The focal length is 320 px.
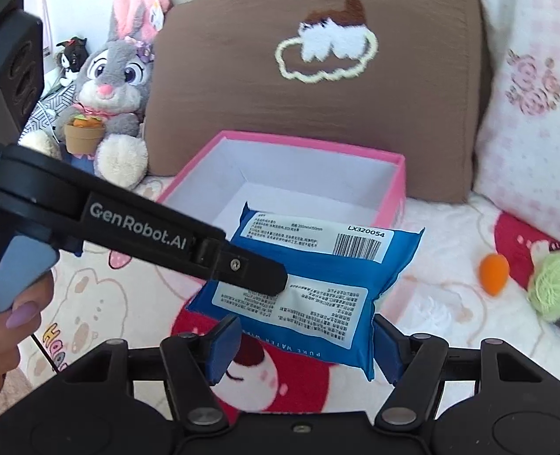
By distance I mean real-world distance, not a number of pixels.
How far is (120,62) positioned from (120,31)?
0.352 ft

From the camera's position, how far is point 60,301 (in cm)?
48.7

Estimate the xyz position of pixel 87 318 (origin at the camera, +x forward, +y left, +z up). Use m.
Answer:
(0.451, 0.314, -0.141)

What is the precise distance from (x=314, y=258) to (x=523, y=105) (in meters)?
0.339

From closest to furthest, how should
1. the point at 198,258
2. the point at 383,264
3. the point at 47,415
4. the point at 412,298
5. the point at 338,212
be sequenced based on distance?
the point at 47,415
the point at 198,258
the point at 383,264
the point at 412,298
the point at 338,212

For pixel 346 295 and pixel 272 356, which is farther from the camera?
pixel 272 356

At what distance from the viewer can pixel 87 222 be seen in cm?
8.5

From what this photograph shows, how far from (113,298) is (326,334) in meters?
0.439

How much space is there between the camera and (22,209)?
0.074 meters

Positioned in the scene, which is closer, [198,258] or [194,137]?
[198,258]

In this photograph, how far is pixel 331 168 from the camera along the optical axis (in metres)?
0.436

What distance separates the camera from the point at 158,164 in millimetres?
635

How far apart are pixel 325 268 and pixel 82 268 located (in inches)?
21.75

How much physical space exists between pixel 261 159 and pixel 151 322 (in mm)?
291

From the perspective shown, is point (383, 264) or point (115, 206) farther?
point (383, 264)

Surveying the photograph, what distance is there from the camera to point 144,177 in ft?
2.219

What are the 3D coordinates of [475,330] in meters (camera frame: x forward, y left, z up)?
(0.307, -0.217, -0.113)

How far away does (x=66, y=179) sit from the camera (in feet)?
0.261

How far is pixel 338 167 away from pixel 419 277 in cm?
17.7

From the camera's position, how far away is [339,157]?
41.1cm

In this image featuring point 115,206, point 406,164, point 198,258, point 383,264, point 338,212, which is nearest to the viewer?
point 115,206

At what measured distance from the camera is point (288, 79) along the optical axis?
0.431 metres

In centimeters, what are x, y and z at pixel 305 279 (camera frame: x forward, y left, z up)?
(15.1, -1.2, -2.4)
